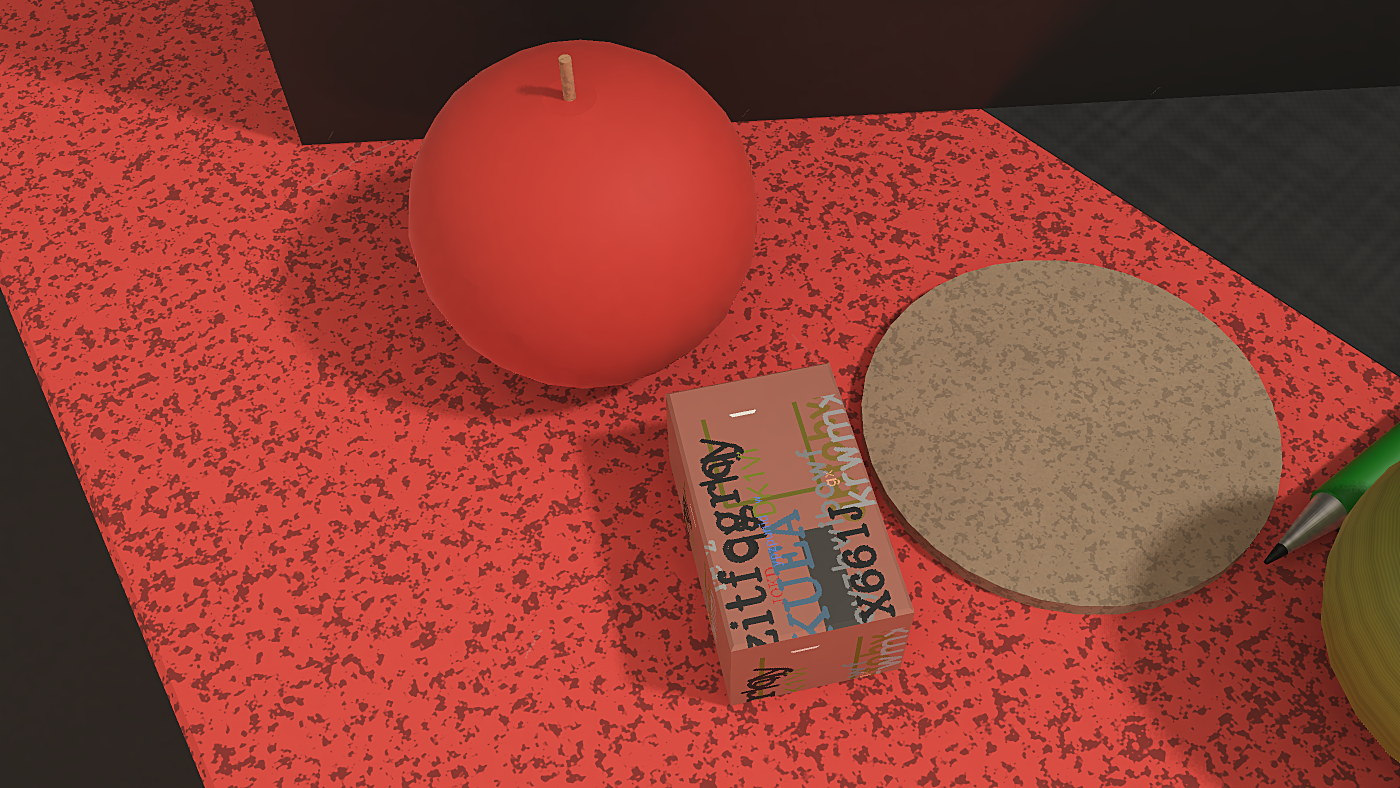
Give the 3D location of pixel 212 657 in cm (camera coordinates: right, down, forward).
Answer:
(-10.2, 5.5, 29.0)

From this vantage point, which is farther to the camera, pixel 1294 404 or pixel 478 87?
pixel 1294 404

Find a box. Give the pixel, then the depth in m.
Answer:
[786, 534], 0.272 m

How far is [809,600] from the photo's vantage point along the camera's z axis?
0.264 m

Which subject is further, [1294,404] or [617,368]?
[1294,404]

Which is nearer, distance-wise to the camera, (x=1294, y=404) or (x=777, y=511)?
(x=777, y=511)

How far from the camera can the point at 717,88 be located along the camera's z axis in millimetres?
366

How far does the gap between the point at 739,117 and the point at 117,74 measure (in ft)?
0.580

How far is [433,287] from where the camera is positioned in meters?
0.295

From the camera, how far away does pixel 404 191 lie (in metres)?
0.364

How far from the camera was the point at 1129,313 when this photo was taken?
1.089ft

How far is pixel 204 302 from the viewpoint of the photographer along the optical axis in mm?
344

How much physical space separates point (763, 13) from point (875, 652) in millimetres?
164

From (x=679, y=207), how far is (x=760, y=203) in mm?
84

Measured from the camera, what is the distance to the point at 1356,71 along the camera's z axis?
1.228 ft

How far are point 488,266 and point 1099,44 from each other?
18.1cm

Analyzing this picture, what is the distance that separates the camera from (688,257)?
0.926 ft

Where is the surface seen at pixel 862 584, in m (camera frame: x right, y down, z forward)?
(0.031, 0.037, 0.266)
